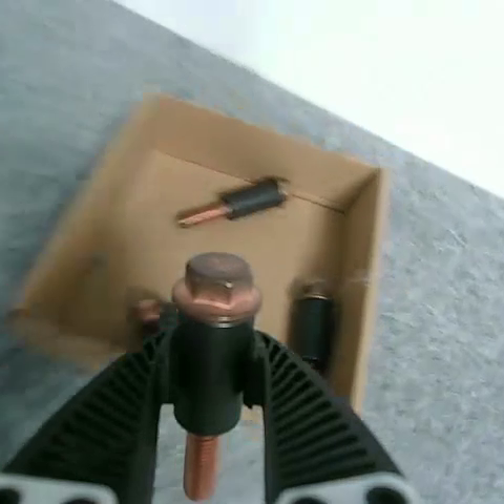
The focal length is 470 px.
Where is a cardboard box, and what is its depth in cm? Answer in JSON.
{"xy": [179, 152], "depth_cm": 30.7}
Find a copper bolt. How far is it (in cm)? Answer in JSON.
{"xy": [200, 482], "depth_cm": 12.9}
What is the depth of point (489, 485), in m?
0.242
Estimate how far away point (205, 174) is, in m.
0.309
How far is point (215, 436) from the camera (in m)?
0.123
